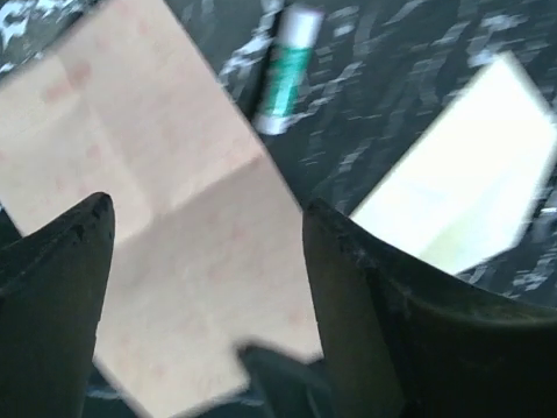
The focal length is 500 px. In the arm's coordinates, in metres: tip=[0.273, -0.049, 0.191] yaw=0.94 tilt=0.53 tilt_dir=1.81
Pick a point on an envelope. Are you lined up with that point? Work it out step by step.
Envelope: at (115, 120)
Going straight down, the gripper lands at: (108, 50)
Offset right in the picture ≈ -0.001 m
Offset up in the picture ≈ -0.037 m
Picture right, in the arm's axes = (cos(yaw), sin(yaw)) = (cos(0.94), sin(0.94)) = (0.590, 0.808)
Picture up, in the arm's axes = (-sin(yaw), cos(yaw)) = (-0.808, 0.590)
Move = offset right · picture right + offset up · picture up = -0.001 · (0.590, 0.808) + (-0.037) · (-0.808, 0.590) = (0.029, -0.023) m
Goal = tip + move = (0.273, -0.049) + (0.029, -0.023) = (0.302, -0.072) m
Length of the move = √(0.029² + (-0.023)²) = 0.037 m
Lined up (within 0.02 m)? 0.037 ≥ 0.02, so no
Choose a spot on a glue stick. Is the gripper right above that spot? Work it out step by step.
Glue stick: at (300, 16)
Going straight down, the gripper lands at: (108, 50)
Offset right in the picture ≈ 0.114 m
Offset up in the picture ≈ 0.013 m
Picture right, in the arm's axes = (cos(yaw), sin(yaw)) = (cos(0.94), sin(0.94)) = (0.590, 0.808)
Picture up, in the arm's axes = (-sin(yaw), cos(yaw)) = (-0.808, 0.590)
Move = offset right · picture right + offset up · picture up = 0.114 · (0.590, 0.808) + 0.013 · (-0.808, 0.590) = (0.057, 0.100) m
Goal = tip + move = (0.273, -0.049) + (0.057, 0.100) = (0.330, 0.051) m
Length of the move = √(0.057² + 0.100²) = 0.115 m
Lined up (within 0.02 m)? 0.115 ≥ 0.02, so no
